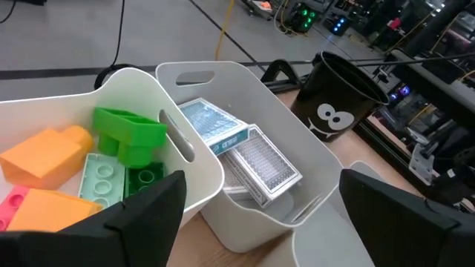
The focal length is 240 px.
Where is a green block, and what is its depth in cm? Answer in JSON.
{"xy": [141, 177], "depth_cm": 20.9}
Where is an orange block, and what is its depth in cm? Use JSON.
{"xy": [43, 160], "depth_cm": 17.1}
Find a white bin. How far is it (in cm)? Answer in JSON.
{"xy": [243, 226], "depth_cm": 19.5}
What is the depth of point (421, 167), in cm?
51.8
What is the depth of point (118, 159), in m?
0.195
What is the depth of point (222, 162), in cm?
26.5
